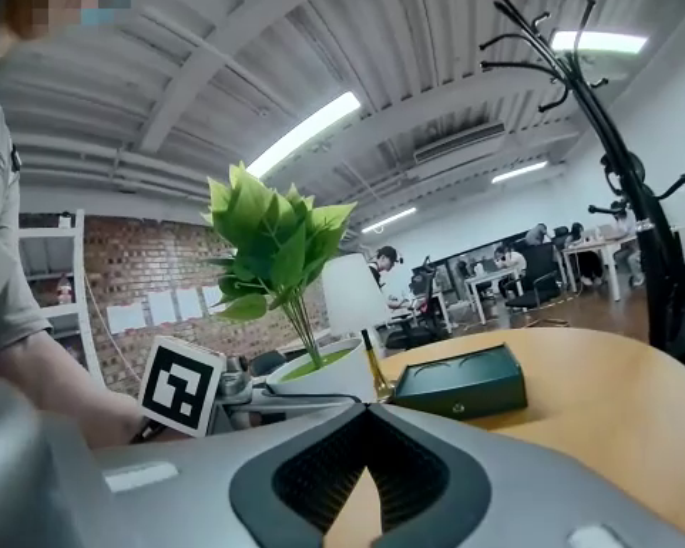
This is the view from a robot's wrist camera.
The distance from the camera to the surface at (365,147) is 237 cm.
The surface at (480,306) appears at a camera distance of 286 cm.
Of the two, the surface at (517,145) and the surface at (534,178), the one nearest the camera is the surface at (517,145).
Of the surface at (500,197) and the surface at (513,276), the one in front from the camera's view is the surface at (513,276).
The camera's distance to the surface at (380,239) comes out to 522 cm.
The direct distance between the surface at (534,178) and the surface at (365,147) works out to 400 cm.
